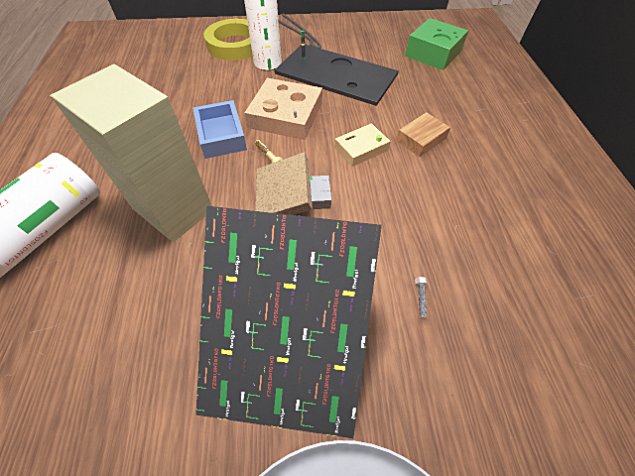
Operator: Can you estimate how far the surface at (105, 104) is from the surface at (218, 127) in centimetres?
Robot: about 24.2 centimeters
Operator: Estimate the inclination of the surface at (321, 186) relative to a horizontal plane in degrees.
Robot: about 0°
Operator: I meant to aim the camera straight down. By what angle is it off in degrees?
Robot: about 33°
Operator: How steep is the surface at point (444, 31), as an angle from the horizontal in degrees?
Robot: about 4°
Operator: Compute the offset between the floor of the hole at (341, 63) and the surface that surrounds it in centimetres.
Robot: about 0.4 centimeters
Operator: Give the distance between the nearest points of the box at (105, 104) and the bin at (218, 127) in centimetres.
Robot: about 5.8 centimeters
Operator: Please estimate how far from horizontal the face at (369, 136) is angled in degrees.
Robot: about 0°
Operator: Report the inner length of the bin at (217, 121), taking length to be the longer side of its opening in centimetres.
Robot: about 7.3 centimeters
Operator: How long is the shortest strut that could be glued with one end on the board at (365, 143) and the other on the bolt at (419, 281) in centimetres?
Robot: about 19.7 centimeters
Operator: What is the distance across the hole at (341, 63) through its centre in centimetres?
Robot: about 4.0 centimeters
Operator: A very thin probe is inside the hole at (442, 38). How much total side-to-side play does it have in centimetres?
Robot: about 3.2 centimeters
